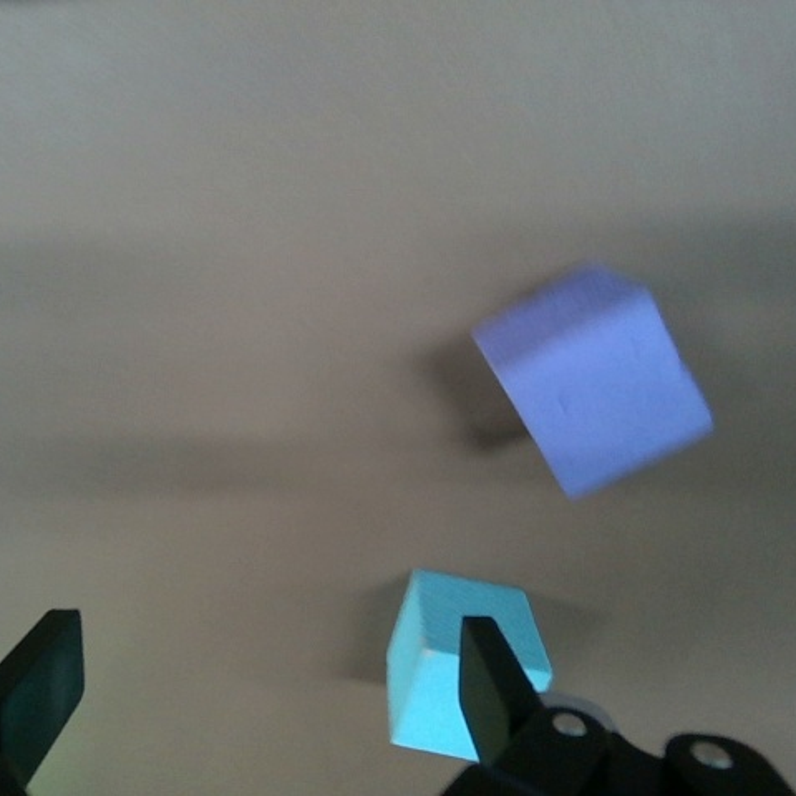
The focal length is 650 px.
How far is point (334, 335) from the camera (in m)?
0.29
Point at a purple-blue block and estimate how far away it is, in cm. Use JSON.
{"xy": [584, 360], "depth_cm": 22.2}
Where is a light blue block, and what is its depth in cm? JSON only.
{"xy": [427, 720], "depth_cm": 29.5}
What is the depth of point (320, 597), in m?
0.35
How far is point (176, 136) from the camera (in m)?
0.26
